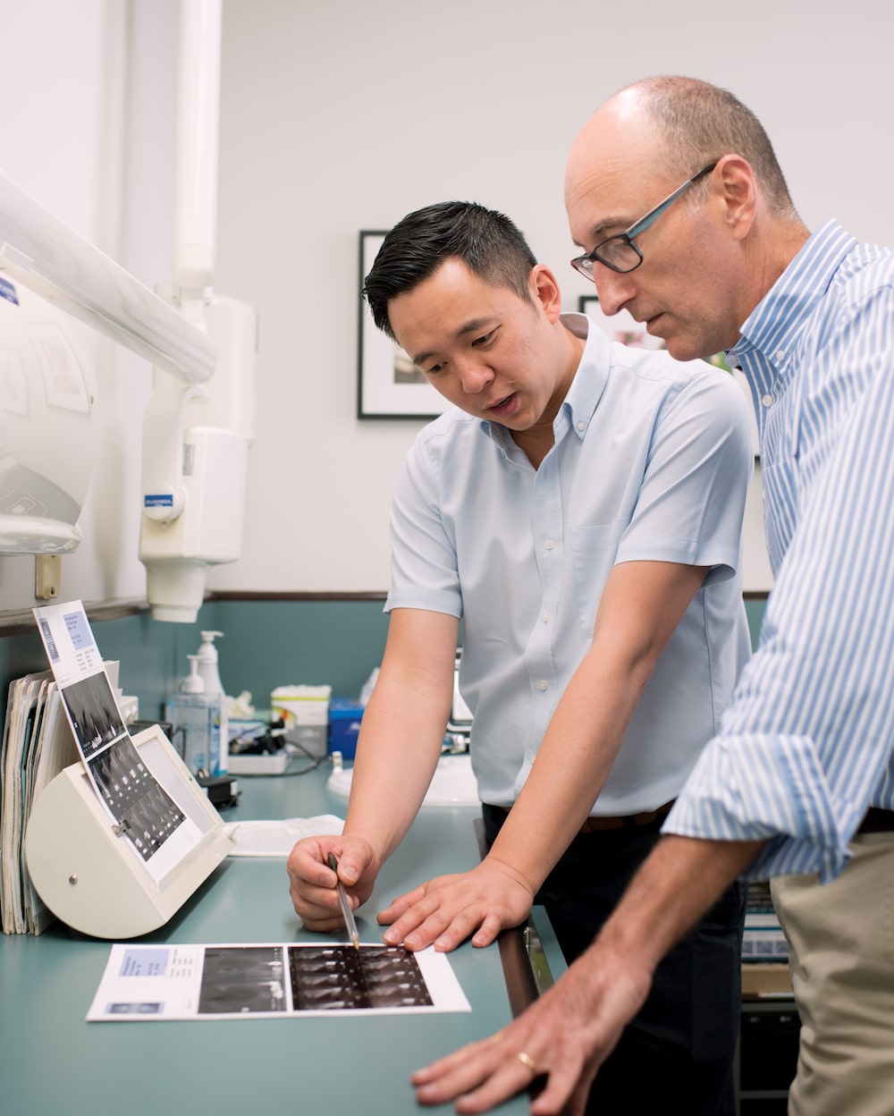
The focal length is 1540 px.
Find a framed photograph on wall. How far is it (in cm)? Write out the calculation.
Location: (386, 361)
Edges: (362, 232), (402, 418)
Size in pixels = sqrt((402 - 362)**2 + (418 - 232)**2) = 190 px
Physical size ~ 34.5 cm
Distance from the camera = focal length * physical size / size in pixels = 1540 * 34.5 / 190 = 279.6 cm
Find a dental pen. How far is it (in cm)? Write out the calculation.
Location: (345, 903)
Edges: (329, 853), (358, 949)
Size in pixels = sqrt((358 - 329)**2 + (949 - 853)**2) = 100 px
Physical size ~ 8.8 cm
Distance from the camera = focal length * physical size / size in pixels = 1540 * 8.8 / 100 = 135.5 cm
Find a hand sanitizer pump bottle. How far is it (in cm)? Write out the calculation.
Location: (218, 689)
Edges: (206, 631), (225, 773)
Size in pixels = sqrt((225 - 206)**2 + (773 - 631)**2) = 143 px
Physical size ~ 20.1 cm
Distance from the camera = focal length * physical size / size in pixels = 1540 * 20.1 / 143 = 216.5 cm
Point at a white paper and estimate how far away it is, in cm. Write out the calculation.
Location: (271, 982)
Edges: (100, 982), (455, 979)
Size in pixels = sqrt((455 - 100)**2 + (982 - 979)**2) = 355 px
Physical size ~ 29.8 cm
Distance from the camera = focal length * physical size / size in pixels = 1540 * 29.8 / 355 = 129.3 cm
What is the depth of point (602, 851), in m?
1.631
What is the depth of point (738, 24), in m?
2.866
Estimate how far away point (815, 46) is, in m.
2.873
